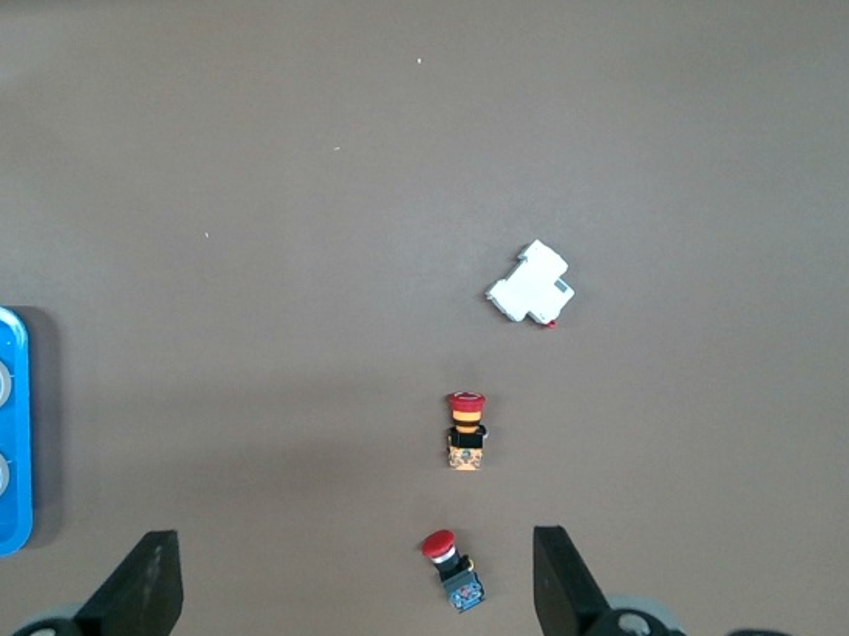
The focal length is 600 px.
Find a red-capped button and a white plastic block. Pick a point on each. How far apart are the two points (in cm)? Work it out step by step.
Red-capped button: at (440, 543), depth ≈ 63.0 cm
White plastic block: at (536, 293), depth ≈ 61.1 cm
Difference in the image plane ≈ 27.9 cm
Depth difference = 63.0 − 61.1 = 1.9 cm
Distance = √(difference in the image plane² + depth difference²) = √(27.9² + 1.9²) = 28.0 cm
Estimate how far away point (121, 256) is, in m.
0.644
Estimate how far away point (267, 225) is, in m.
0.643
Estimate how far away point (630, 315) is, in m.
0.643
